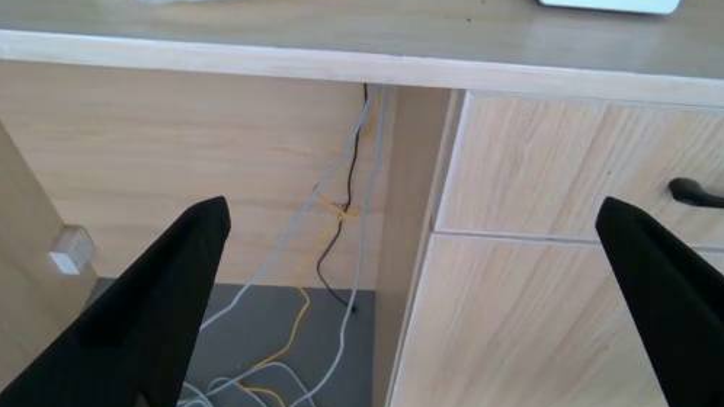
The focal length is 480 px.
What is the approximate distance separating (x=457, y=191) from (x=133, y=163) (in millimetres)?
853

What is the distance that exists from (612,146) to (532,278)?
0.545 ft

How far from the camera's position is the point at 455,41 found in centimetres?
29.2

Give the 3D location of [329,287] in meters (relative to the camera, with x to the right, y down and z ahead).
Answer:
(-0.085, 0.223, 1.254)

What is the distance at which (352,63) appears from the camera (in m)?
0.289

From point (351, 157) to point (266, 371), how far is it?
1.786 feet

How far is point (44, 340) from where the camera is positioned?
1.093 m

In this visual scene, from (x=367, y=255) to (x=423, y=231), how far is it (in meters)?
0.769

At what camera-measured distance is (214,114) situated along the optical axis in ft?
3.004

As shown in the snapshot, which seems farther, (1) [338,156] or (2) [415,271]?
(1) [338,156]

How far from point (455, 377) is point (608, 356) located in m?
0.181

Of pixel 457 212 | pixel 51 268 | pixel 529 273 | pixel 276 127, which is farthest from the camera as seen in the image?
pixel 51 268

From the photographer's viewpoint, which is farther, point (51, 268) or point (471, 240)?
point (51, 268)

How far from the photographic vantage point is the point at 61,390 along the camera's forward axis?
0.071 m

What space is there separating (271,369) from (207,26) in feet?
3.160

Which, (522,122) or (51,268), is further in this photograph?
(51,268)

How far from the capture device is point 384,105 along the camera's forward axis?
0.855 meters

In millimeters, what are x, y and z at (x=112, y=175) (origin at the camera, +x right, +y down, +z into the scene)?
(-522, -56, 1038)

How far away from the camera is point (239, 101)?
2.922ft

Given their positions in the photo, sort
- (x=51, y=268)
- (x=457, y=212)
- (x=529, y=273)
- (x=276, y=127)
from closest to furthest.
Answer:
(x=457, y=212) → (x=529, y=273) → (x=276, y=127) → (x=51, y=268)

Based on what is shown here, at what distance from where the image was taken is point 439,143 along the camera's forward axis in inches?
12.93

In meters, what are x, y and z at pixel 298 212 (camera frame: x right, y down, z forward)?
(-0.139, 0.025, 1.077)

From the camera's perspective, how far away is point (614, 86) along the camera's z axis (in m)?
0.285
